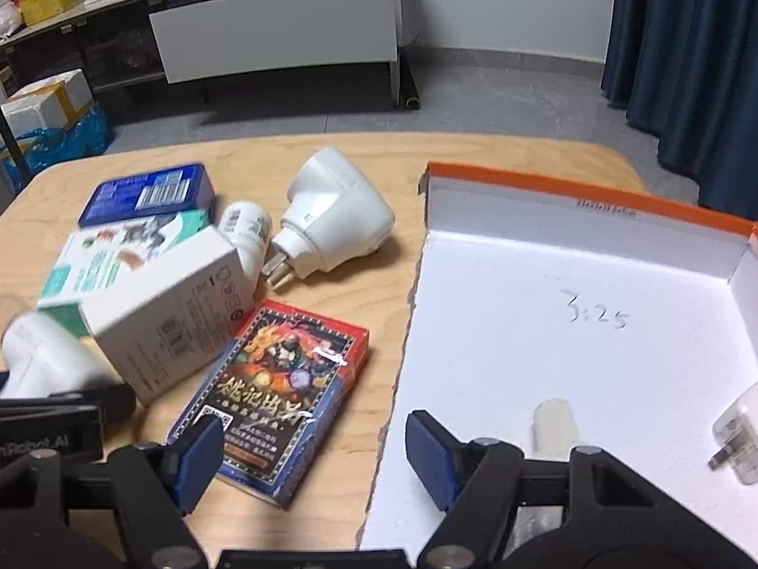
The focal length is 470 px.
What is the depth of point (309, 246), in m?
0.237
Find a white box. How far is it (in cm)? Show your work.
Position in the image: (171, 317)
Endpoints: (106, 356), (244, 276)
Apparent size = √((244 - 106)² + (356 - 276)²) = 160 px
Real size ≈ 7.0 cm
Depth = focal length · real size / apparent size = 470 · 7.0 / 160 = 20.6 cm
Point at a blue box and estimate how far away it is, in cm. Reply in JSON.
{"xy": [175, 189], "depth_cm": 28.4}
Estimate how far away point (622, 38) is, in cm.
96.8
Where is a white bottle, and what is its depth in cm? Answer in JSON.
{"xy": [245, 223], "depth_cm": 25.1}
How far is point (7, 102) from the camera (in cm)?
103.4
